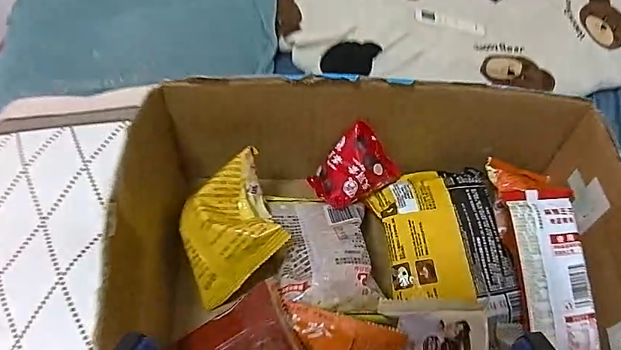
> Which side of the frame, left or right, holds the blue pillow located at (x=142, y=19)?
left
> Suppose two copies of the open cardboard box located at (x=149, y=176) slid sideways at the same speed in opposite directions. Which way, left or right, is the one that exits the photo last going?
right
